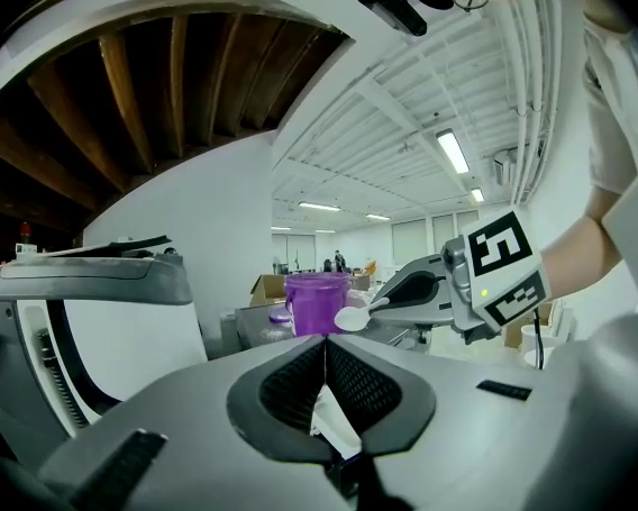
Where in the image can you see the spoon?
<354, 318>
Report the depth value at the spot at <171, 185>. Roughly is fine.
Roughly 4ft from the viewpoint.
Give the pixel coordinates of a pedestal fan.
I don't see a pedestal fan.
